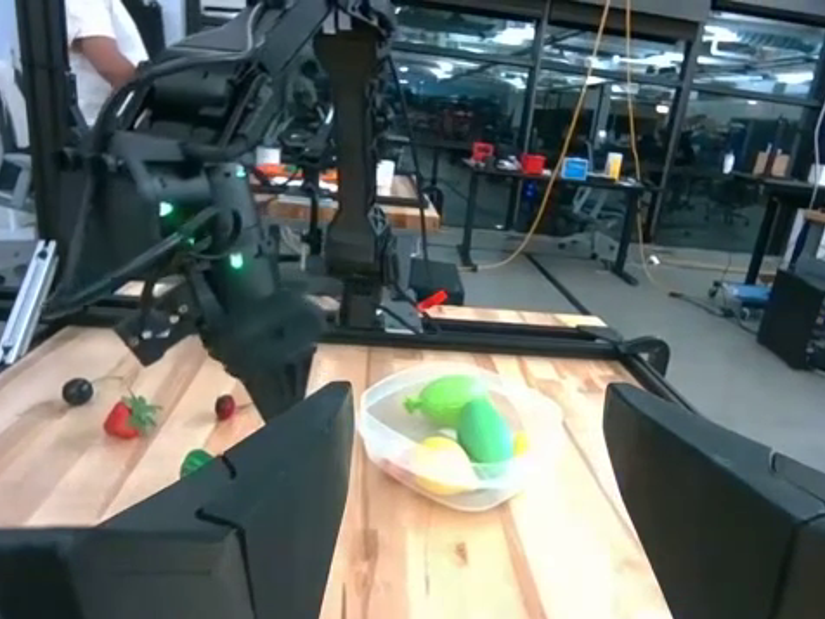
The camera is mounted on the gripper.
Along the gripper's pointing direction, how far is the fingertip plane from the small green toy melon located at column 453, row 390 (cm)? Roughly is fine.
38 centimeters

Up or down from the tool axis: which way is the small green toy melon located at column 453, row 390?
down

